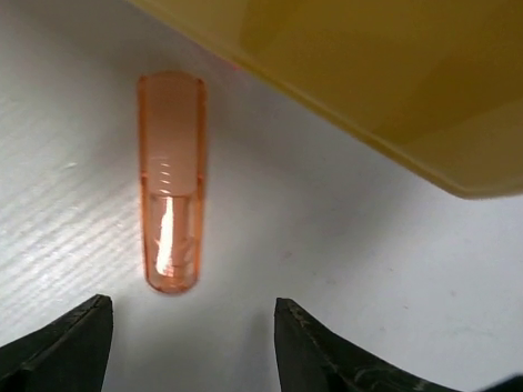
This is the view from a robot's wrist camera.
When the open yellow drawer located at <360, 64> is dragged toward the photo's centre, which side of it leads, right or left?
Answer:
Left
If something struck the orange capsule located at <171, 187> on its right as seen in the photo, would the orange capsule located at <171, 187> move toward the middle or the edge of the frame?
Answer:
The edge
